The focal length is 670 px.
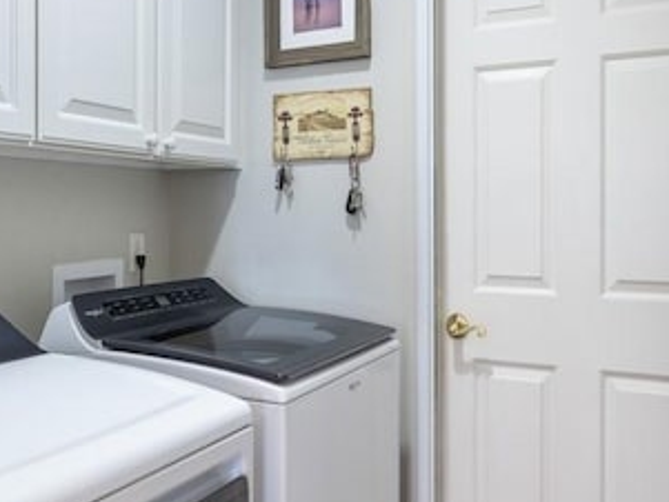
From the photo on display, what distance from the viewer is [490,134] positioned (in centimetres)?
195

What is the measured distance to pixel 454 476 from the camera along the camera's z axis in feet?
6.70

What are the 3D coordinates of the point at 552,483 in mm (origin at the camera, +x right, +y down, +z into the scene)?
(607, 644, 1936)

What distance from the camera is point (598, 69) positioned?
1.82 meters

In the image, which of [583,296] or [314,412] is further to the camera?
[583,296]

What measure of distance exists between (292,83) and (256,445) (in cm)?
119

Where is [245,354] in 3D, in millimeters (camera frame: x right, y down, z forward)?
(-194, 220, 1457)

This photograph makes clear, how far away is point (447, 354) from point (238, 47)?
1.16 meters

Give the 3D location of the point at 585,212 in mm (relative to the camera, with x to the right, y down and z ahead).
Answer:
(687, -112, 1860)

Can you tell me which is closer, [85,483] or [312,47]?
[85,483]

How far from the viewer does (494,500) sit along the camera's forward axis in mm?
2002

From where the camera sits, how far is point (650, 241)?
1.80 meters

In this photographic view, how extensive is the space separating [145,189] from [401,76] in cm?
91

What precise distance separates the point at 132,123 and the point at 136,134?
30mm

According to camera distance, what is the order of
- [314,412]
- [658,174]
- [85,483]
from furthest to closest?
[658,174] > [314,412] > [85,483]

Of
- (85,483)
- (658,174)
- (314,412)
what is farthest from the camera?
(658,174)

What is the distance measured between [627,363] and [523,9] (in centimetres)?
102

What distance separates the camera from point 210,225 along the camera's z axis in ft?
7.30

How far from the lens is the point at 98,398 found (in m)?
1.17

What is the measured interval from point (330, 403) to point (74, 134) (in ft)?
2.71

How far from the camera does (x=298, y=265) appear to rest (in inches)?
83.2

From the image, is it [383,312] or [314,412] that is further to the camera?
[383,312]

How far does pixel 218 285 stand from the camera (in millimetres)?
2160
